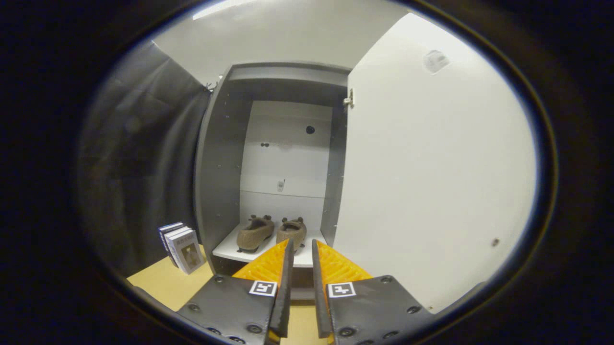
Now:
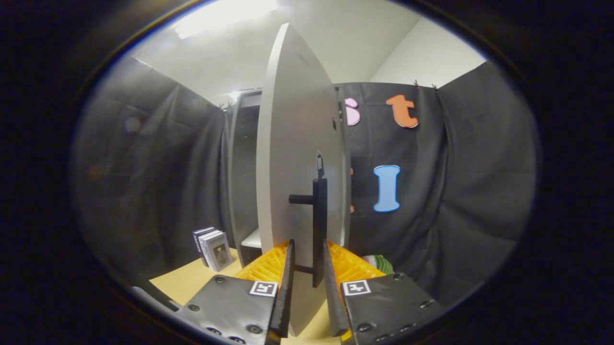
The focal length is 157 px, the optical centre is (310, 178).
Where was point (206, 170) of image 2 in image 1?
[180, 155]
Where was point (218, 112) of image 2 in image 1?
[204, 92]
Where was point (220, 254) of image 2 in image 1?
[189, 255]
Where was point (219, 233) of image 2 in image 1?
[188, 230]
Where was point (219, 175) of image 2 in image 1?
[194, 162]
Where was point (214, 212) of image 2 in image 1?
[186, 206]
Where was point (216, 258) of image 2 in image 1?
[185, 260]
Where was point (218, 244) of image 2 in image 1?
[186, 244]
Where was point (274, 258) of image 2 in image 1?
on the gripper
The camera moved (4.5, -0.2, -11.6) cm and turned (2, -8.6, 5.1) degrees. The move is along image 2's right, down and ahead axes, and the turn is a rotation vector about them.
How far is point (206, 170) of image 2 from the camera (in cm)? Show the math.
Same point in image 1: (180, 155)
Lens distortion: too large to triangulate
Depth by eye ≈ 93.0 cm
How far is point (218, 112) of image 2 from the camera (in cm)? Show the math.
Same point in image 1: (204, 92)
Lens distortion: too large to triangulate
Depth by eye ≈ 99.6 cm
